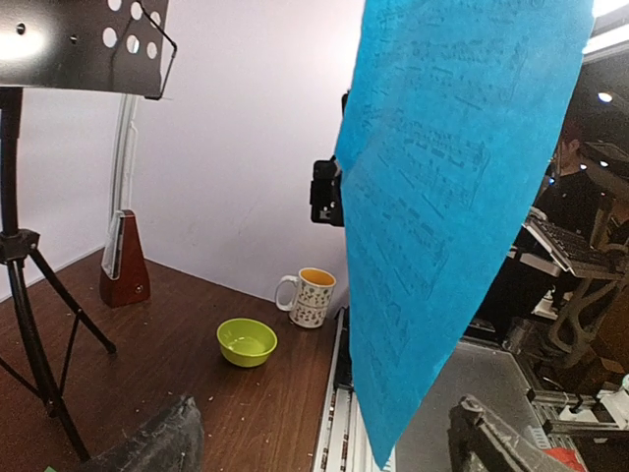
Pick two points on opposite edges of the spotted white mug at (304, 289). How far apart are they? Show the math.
Physical span ≈ 13.4 cm
Edges: (295, 322), (311, 268)
Apparent span = √((311 − 295)² + (322 − 268)²) = 56 px
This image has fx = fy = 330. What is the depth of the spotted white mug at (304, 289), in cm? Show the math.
Distance = focal length × physical span ÷ apparent span = 330 × 13.4 ÷ 56 = 79.0 cm
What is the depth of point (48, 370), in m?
0.239
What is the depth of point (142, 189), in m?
0.874
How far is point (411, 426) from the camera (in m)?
0.528
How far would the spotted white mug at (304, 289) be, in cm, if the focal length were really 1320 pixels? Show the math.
Distance = focal length × physical span ÷ apparent span = 1320 × 13.4 ÷ 56 = 315.9 cm
